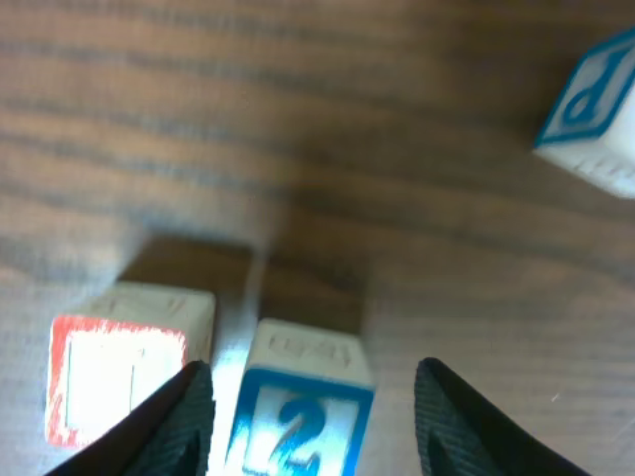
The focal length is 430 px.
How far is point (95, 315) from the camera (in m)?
0.095
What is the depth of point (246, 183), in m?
0.118
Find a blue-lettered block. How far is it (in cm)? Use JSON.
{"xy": [307, 385], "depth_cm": 9.4}
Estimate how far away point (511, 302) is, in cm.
12.4
